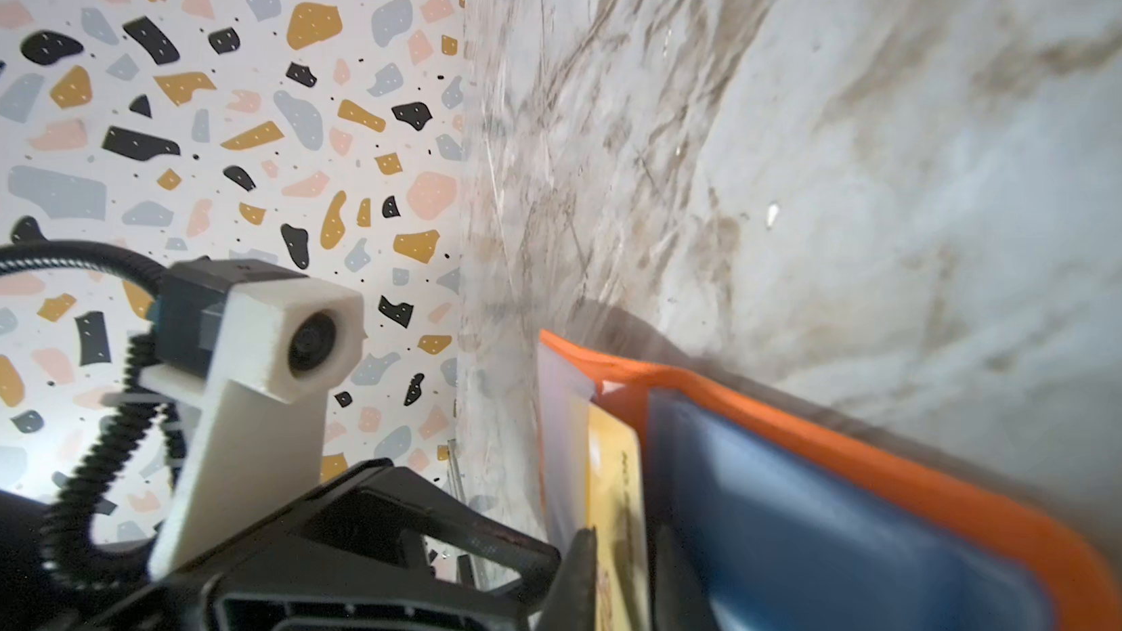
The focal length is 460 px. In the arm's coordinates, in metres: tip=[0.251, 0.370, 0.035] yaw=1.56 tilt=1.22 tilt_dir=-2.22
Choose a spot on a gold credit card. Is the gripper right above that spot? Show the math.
Gold credit card: pixel (613, 486)
Spot straight below the gripper: (623, 551)
Gap right in the image ~ -0.003 m
Gap up in the image ~ 0.012 m
Image right, in the arm's axes = (cos(yaw), sin(yaw)) = (cos(1.56), sin(1.56)) = (0.011, 1.000)
Image up, in the arm's axes = (-sin(yaw), cos(yaw)) = (-1.000, 0.011)
Move = gap right * image right + gap up * image up = -0.003 * (0.011, 1.000) + 0.012 * (-1.000, 0.011) = (-0.012, -0.003) m
Goal = tip + move = (0.251, 0.370) + (-0.012, -0.003) = (0.239, 0.367) m
Length of the move = sqrt((-0.012)**2 + (-0.003)**2) = 0.012 m
Lined up (within 0.02 m)? 0.012 < 0.02, so yes
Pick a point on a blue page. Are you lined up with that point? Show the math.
Blue page: pixel (829, 557)
Spot straight below the gripper: (623, 551)
Gap right in the image ~ 0.042 m
Gap up in the image ~ 0.011 m
Image right, in the arm's axes = (cos(yaw), sin(yaw)) = (cos(1.56), sin(1.56)) = (0.011, 1.000)
Image up, in the arm's axes = (-sin(yaw), cos(yaw)) = (-1.000, 0.011)
Move = gap right * image right + gap up * image up = 0.042 * (0.011, 1.000) + 0.011 * (-1.000, 0.011) = (-0.011, 0.042) m
Goal = tip + move = (0.251, 0.370) + (-0.011, 0.042) = (0.240, 0.412) m
Length of the move = sqrt((-0.011)**2 + 0.042**2) = 0.043 m
Lined up (within 0.02 m)? 0.043 >= 0.02, so no
